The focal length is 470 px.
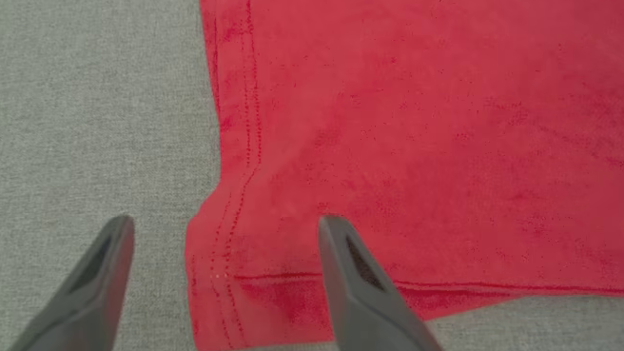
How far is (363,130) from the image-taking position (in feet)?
0.616

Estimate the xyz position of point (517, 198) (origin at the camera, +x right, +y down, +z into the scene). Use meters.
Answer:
(0.072, 0.008, 0.182)

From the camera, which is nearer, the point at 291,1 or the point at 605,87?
the point at 605,87

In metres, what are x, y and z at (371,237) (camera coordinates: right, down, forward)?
(0.019, 0.021, 0.165)

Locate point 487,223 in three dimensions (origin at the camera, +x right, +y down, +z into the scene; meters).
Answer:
(0.060, 0.017, 0.177)

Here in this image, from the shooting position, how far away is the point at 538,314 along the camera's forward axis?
17.9cm

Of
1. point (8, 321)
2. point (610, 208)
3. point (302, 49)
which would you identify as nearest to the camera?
point (8, 321)

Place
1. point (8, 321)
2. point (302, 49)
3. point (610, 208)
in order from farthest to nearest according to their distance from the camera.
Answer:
point (302, 49), point (610, 208), point (8, 321)

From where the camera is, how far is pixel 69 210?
0.185 meters

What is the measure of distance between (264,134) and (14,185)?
115mm

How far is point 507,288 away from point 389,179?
0.053 metres

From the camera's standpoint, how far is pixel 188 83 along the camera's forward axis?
0.700 feet

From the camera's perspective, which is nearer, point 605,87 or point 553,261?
point 553,261

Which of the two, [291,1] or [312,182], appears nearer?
[312,182]

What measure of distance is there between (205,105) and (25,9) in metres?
0.139

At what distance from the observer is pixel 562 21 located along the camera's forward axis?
0.719 ft

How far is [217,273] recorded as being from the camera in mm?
150

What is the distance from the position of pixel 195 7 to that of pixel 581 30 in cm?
17.5

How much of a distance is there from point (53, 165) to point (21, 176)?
16 millimetres

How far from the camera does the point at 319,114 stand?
0.630 ft

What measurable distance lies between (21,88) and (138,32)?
6.7 cm

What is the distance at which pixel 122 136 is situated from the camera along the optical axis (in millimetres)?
201

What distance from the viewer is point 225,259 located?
0.151 metres
